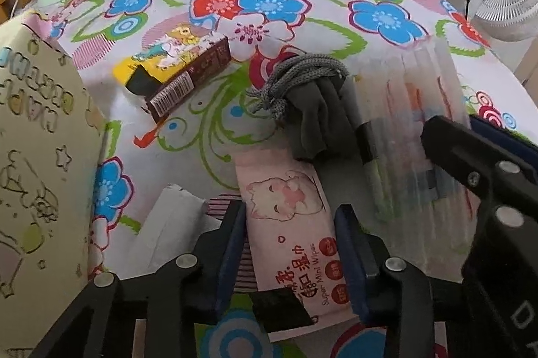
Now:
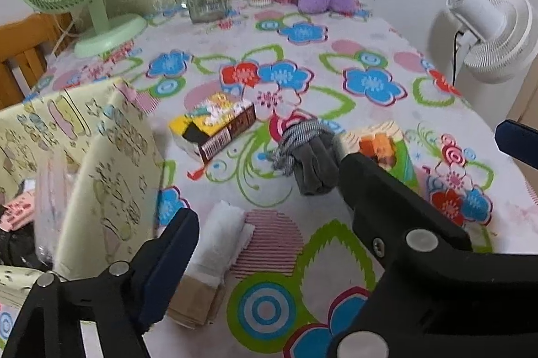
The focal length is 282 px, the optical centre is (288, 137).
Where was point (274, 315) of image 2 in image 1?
[251, 356]
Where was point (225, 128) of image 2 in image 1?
[184, 72]
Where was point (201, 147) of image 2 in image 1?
[149, 100]
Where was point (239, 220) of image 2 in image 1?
[196, 214]
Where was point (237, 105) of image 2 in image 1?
[204, 40]
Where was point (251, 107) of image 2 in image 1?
[224, 41]
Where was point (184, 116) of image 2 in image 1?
[131, 59]
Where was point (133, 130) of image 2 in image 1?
[46, 80]
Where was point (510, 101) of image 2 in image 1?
[515, 62]
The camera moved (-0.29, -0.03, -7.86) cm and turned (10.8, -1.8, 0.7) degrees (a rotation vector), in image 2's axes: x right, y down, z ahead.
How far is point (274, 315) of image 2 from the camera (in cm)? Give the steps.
In image 1: (251, 356)
Lens distortion: too large to triangulate
Estimated depth ≈ 15.6 cm
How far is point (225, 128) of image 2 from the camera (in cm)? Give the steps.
In image 1: (184, 72)
Lens distortion: too large to triangulate
Estimated depth ≈ 25.0 cm
